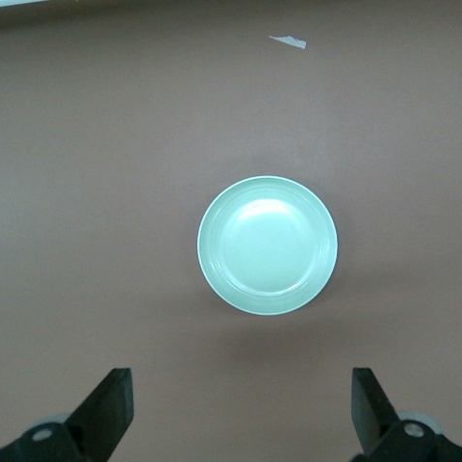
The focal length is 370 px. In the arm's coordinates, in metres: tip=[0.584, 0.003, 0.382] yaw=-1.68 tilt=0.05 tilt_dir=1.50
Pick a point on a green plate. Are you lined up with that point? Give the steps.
Green plate: at (267, 238)
Spot straight below the gripper: (272, 254)
Error right in the picture ≈ -0.008 m
Error up in the picture ≈ 0.024 m
Picture right, in the arm's axes = (cos(yaw), sin(yaw)) = (cos(-1.68), sin(-1.68)) = (-0.109, -0.994)
Picture up, in the arm's axes = (-sin(yaw), cos(yaw)) = (0.994, -0.109)
Move = error right × picture right + error up × picture up = -0.008 × (-0.109, -0.994) + 0.024 × (0.994, -0.109) = (0.025, 0.005) m
New position = tip + move = (0.584, 0.003) + (0.025, 0.005) = (0.609, 0.008) m
Distance to move = √(0.025² + 0.005²) = 0.025 m
Lined up (within 0.02 m)? 0.025 ≥ 0.02, so no
